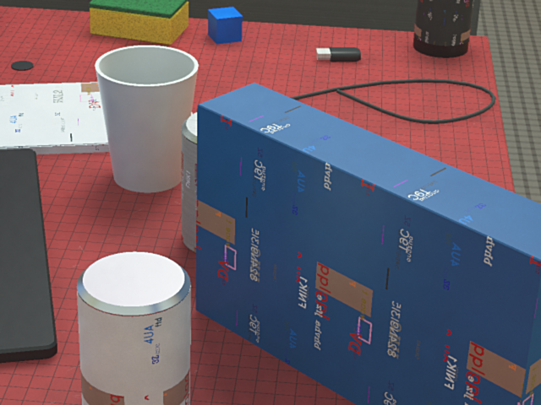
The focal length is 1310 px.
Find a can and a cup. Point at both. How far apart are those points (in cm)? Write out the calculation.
Can: at (134, 331), depth ~ 82.8 cm
Cup: at (146, 113), depth ~ 113.1 cm
Gap in the image plane ~ 16.0 cm
Depth gap = 113.1 - 82.8 = 30.3 cm
Distance = sqrt(gap in the image plane**2 + depth gap**2) = sqrt(16.0**2 + 30.3**2) = 34.3 cm
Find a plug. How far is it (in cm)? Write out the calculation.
Location: (339, 54)
Edge pixels: (316, 54), (360, 54)
Span in pixels = 360 - 316 = 44 px
Physical span ~ 4.9 cm
Distance from the camera = focal length * physical span / span in pixels = 1310 * 4.9 / 44 = 145.9 cm
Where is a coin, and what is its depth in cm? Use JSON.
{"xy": [22, 66], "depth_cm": 141.5}
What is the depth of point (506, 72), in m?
3.25
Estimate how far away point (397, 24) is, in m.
1.80
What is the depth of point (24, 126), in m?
1.27
